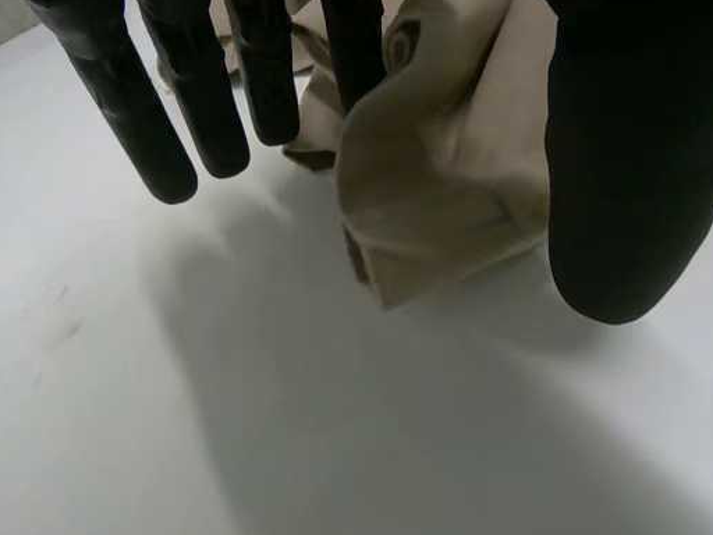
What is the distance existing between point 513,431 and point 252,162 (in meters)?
0.150

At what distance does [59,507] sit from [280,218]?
0.105 m

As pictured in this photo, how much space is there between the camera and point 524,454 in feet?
0.366

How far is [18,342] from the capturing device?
0.600ft

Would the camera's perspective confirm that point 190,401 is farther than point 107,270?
No

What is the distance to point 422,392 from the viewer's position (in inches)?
4.99

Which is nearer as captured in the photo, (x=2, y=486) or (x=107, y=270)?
(x=2, y=486)

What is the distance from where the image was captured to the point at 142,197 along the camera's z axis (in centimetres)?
22.6

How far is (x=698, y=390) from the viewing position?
0.372 feet

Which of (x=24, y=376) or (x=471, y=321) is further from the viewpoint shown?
(x=24, y=376)

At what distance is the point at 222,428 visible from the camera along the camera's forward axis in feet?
0.445

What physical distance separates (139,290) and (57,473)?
0.062 meters

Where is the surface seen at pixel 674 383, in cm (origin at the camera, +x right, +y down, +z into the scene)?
(6.7, 2.5, 11.5)

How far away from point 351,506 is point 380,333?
0.043 m

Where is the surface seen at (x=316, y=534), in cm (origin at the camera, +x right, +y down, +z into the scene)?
(-0.8, 5.5, 11.2)

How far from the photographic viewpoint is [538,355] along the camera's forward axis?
12.7 cm

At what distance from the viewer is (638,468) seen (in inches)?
4.15

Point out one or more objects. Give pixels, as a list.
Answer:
- hem [451,163]
